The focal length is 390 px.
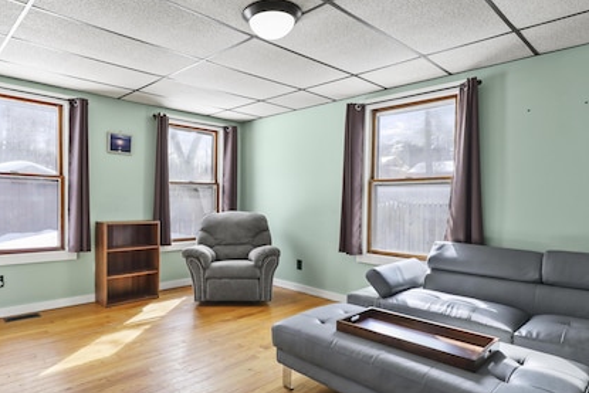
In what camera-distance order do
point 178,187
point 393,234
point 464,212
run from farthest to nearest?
point 178,187 > point 393,234 > point 464,212

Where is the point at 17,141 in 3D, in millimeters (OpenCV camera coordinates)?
(-3022, -602, 3948)

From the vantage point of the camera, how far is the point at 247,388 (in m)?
2.57

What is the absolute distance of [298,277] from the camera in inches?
209

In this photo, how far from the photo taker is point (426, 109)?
170 inches

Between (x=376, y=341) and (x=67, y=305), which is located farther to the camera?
(x=67, y=305)

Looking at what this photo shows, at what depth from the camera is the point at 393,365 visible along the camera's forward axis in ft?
6.71

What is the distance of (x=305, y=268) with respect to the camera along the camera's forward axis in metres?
5.21

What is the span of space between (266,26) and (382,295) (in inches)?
91.8

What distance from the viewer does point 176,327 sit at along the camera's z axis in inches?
144

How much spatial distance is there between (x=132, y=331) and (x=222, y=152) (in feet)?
10.2

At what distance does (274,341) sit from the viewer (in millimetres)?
2595

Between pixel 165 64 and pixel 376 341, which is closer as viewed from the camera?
pixel 376 341

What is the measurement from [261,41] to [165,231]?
2.92m

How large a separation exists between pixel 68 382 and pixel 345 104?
3992mm

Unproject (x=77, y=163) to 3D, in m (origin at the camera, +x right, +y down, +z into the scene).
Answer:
(-2.47, -0.37, 4.17)

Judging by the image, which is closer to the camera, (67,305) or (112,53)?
(112,53)

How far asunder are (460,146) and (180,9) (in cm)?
278

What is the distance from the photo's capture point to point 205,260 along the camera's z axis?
173 inches

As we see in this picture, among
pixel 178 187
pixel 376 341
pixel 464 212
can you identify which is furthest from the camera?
pixel 178 187

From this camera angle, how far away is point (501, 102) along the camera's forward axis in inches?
148

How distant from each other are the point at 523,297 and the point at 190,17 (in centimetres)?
328

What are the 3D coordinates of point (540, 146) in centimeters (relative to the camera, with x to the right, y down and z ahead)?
(210, -42, 356)
